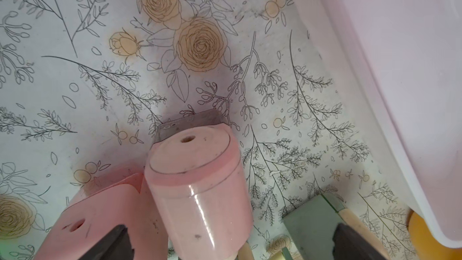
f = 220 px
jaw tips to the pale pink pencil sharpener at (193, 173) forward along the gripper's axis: 2.2cm.
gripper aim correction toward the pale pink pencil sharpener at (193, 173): Left by 2.0cm and up by 1.1cm.
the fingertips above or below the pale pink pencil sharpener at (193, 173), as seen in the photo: Below.
